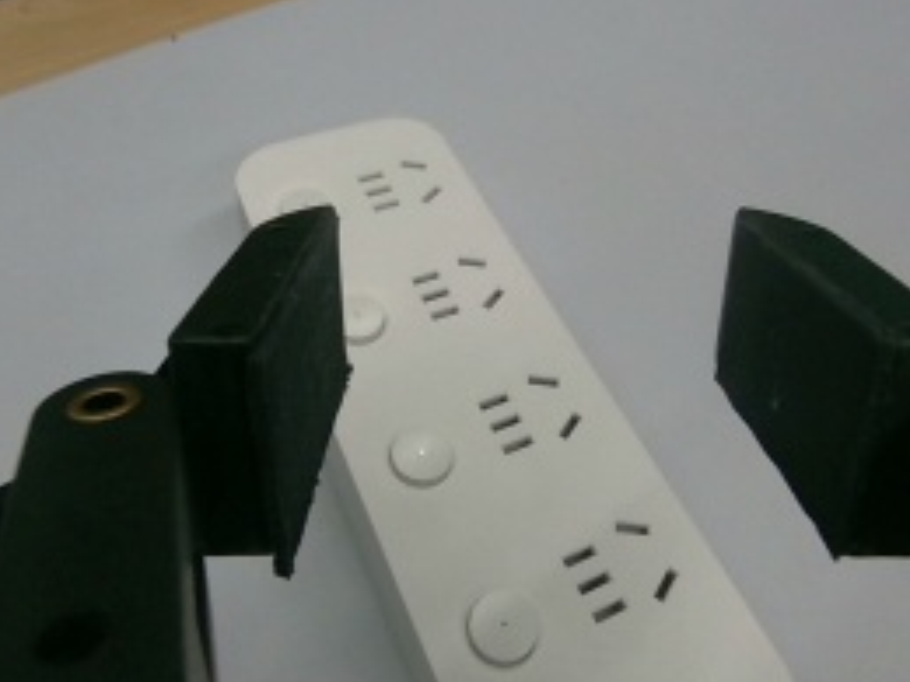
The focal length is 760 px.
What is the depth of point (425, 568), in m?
0.162
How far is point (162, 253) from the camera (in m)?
0.248
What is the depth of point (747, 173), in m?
0.292
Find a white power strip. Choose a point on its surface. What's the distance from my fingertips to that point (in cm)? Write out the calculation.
Where the fingertips would meet: pixel (513, 268), depth ≈ 10.8 cm
White power strip: pixel (568, 613), depth ≈ 15.8 cm
Ahead = object depth − fingertip depth = 15.8 − 10.8 = 5.0 cm
Right of the fingertips ≈ 1.4 cm
Down from the fingertips ≈ 7.0 cm
Distance = √(ahead² + right² + down²) = √(5.0² + 1.4² + 7.0²) = 8.7 cm
